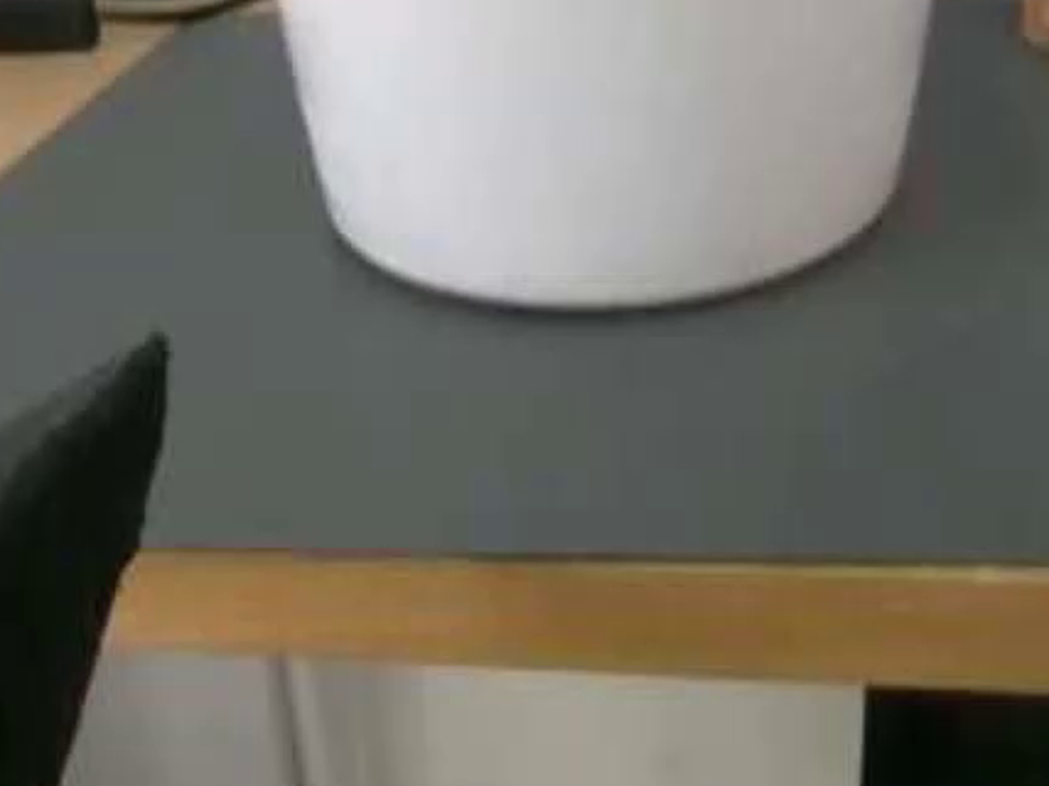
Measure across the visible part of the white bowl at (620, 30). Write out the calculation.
Physical size ~ 18.2 cm
Edges: (289, 50), (927, 13)
Size in the image = sqrt((927 - 289)**2 + (50 - 13)**2) = 639 px
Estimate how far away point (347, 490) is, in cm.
28.1
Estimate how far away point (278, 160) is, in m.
0.44
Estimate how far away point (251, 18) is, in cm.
61.4
